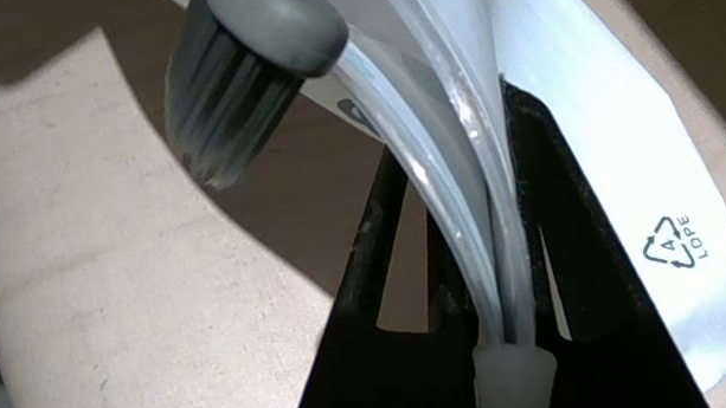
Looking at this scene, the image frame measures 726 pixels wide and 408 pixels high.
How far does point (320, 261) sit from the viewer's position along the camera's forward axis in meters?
0.205

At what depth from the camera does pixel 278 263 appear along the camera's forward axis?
0.205 meters

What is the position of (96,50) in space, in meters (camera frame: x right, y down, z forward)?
(-0.080, -0.047, 0.232)

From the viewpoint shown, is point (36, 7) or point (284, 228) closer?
point (284, 228)

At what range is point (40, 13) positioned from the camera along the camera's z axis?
23.9 centimetres

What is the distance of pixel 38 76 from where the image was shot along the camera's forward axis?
0.757ft

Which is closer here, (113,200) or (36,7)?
(113,200)

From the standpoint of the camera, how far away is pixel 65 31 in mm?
236

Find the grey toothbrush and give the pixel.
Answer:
(254, 21)

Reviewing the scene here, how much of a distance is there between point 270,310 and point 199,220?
32 millimetres

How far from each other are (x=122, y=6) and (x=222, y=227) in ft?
0.269

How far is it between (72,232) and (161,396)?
0.170 feet

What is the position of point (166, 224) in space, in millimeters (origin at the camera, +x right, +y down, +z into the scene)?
(-53, 5, 211)

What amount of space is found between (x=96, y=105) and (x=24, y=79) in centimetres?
2.5

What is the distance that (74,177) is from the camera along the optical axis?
218mm

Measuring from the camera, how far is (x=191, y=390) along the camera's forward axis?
195 mm

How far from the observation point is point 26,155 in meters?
0.222
